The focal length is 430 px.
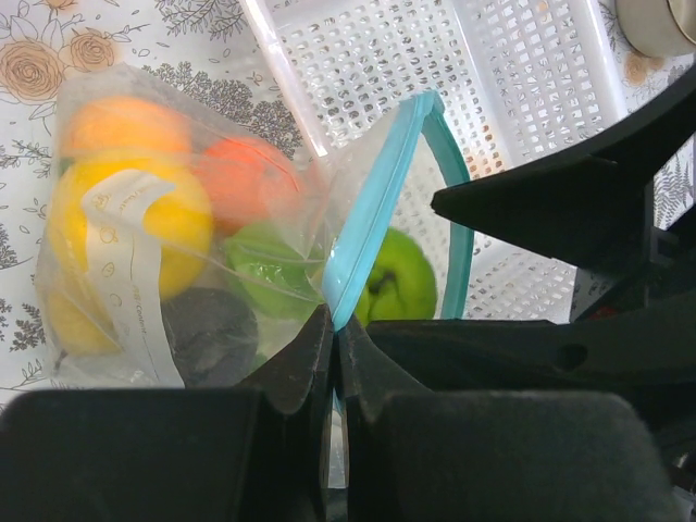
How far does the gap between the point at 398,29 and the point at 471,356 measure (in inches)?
13.61

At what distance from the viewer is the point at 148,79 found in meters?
0.310

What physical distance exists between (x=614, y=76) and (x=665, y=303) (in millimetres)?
347

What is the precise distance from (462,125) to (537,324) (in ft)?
1.089

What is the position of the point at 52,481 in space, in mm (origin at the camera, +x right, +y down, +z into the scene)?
(-20, 15, 29)

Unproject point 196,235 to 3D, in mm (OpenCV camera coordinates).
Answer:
(-75, -15, 222)

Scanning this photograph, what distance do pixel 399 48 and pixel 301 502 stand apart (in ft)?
1.297

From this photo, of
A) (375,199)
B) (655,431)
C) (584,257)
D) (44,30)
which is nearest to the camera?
(655,431)

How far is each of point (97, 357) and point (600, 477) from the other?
0.951 ft

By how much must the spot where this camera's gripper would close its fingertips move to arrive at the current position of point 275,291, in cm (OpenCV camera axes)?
(-3.4, -0.3, 8.6)

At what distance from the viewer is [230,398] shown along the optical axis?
0.033 m

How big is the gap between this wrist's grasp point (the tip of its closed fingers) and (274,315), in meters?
0.103

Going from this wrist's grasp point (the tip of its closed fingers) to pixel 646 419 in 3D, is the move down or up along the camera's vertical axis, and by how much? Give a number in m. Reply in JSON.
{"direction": "down", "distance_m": 0.019}

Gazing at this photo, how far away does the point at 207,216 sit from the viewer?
0.753ft

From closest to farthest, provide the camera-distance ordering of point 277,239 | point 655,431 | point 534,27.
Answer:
point 655,431
point 277,239
point 534,27

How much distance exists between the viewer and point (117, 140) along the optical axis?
0.232 m

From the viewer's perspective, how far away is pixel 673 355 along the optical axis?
0.087m

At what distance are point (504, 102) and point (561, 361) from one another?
38.7cm

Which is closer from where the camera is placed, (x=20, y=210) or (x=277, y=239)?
(x=277, y=239)

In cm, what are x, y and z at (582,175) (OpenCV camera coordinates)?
(10.1, -3.7, 17.7)

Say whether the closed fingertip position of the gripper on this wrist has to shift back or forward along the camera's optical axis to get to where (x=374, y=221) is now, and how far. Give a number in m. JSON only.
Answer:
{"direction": "back", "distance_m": 0.021}

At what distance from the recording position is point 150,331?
0.664ft

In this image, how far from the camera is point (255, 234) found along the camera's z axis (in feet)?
0.802

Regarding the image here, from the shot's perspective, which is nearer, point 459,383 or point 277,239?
point 459,383

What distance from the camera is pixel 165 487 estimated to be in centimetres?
2.9

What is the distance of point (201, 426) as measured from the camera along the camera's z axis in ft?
0.104

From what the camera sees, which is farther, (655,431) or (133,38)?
(133,38)
